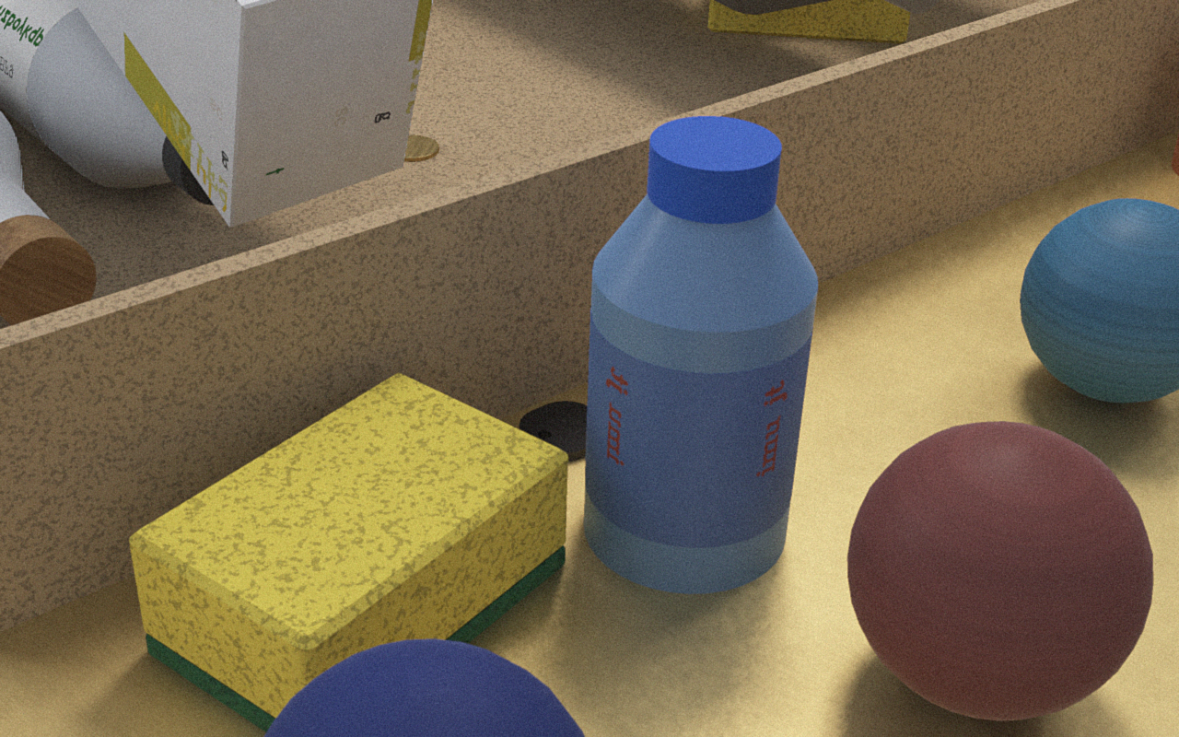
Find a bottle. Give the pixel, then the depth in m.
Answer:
(698, 366), 0.351 m

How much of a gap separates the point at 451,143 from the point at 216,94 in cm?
17.0

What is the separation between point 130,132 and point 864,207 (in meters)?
0.248

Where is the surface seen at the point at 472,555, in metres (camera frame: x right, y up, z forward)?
(-0.027, -0.043, 0.356)

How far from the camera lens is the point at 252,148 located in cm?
45.1

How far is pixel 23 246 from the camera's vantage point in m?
0.432

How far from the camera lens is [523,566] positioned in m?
0.377

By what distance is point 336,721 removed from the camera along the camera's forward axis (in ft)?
0.857

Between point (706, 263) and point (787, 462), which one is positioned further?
point (787, 462)

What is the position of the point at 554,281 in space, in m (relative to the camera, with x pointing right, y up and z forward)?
(-0.010, 0.025, 0.439)

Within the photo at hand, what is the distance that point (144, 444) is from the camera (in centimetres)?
37.2

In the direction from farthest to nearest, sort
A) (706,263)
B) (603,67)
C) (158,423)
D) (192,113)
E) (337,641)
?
(603,67), (192,113), (158,423), (706,263), (337,641)

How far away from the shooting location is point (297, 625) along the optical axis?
0.321 m

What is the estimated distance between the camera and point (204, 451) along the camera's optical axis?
1.262 ft

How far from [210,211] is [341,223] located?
0.577 ft

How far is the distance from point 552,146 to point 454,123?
4.4cm

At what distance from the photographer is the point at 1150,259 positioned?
430 millimetres

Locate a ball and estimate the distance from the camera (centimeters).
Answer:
(1000, 570), 31.5 centimeters

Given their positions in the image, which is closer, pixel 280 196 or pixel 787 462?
pixel 787 462
